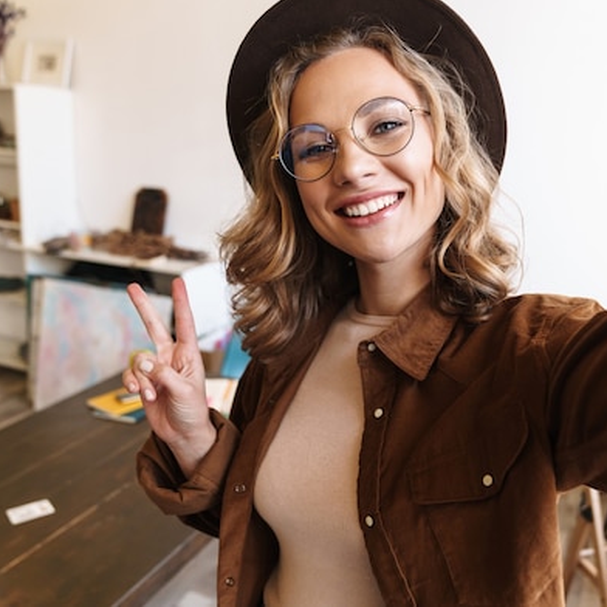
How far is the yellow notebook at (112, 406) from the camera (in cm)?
204.1
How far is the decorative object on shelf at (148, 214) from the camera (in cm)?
376.4
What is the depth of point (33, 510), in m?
1.440
